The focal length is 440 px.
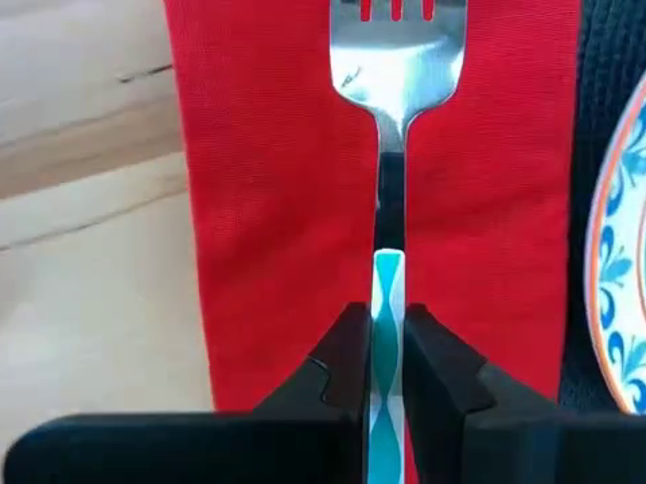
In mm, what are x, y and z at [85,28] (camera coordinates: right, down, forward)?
(-65, -59, 123)

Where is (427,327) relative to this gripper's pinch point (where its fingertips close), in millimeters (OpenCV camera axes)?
(6, -3, -20)

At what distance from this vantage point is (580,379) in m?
0.156

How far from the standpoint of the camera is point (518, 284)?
0.142m

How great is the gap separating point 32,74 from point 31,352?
0.085m

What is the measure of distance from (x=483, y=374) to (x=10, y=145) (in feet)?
0.452

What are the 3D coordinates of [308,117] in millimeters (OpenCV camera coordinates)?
(-4, -36, 127)

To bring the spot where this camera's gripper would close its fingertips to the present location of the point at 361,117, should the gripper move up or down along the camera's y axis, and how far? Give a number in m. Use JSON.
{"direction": "up", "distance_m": 0.057}

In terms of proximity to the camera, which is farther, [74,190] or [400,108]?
[74,190]

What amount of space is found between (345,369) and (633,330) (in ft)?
0.445

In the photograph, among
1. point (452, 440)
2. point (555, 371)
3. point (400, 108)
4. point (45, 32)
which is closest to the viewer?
point (452, 440)

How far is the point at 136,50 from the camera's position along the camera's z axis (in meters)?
0.126

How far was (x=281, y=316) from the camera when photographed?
0.455 feet

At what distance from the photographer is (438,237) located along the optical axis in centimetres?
13.8

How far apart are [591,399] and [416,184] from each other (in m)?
0.108

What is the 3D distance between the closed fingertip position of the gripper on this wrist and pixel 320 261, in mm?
34

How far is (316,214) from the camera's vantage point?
13.3 cm

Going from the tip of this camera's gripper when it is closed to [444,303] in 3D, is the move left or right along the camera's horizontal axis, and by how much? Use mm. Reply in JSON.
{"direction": "right", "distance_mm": 25}

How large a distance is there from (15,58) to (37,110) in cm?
1.4

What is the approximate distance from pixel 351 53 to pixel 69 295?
0.368ft

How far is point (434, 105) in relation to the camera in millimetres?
98

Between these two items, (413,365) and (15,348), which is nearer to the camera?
(413,365)

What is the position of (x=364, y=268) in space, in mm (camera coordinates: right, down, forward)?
(13, 8, 136)

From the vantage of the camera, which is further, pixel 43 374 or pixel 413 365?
pixel 43 374

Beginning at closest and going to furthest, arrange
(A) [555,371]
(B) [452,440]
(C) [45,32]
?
1. (B) [452,440]
2. (C) [45,32]
3. (A) [555,371]

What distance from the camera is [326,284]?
0.137 metres

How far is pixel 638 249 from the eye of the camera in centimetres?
14.5
